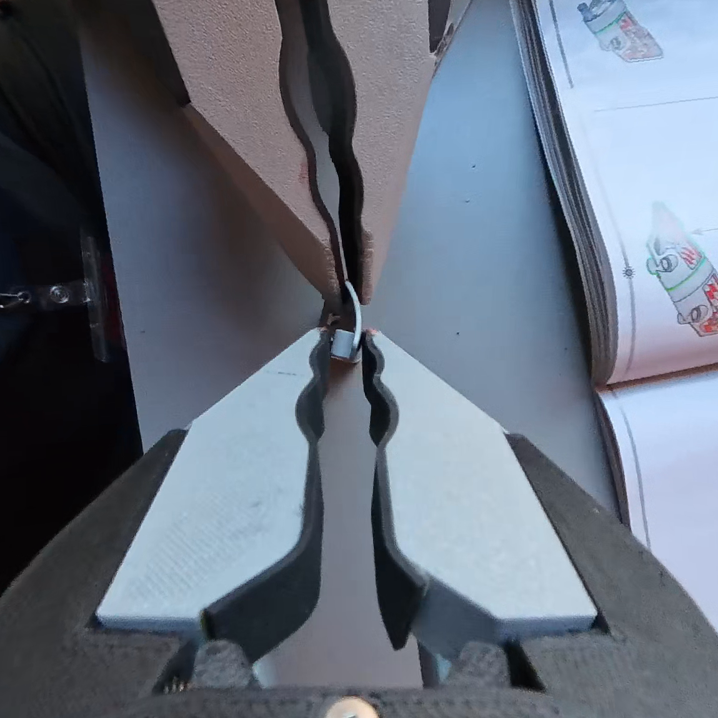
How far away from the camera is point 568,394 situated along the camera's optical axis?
19.3 cm

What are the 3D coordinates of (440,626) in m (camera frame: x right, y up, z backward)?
(0.011, -0.037, -0.068)

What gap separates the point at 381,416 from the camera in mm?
109

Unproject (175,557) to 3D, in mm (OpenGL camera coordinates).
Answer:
(-26, -28, -70)

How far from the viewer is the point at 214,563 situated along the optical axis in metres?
0.069

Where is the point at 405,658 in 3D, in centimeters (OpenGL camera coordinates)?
(1.7, -11.3, -18.4)

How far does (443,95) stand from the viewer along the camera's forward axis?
7.84 inches

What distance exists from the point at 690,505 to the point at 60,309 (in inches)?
12.14

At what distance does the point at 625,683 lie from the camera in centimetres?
5.6

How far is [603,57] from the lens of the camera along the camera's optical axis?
192 mm

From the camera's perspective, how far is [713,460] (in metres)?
0.187

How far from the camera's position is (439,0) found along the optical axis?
0.391ft

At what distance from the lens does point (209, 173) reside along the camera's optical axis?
193 millimetres
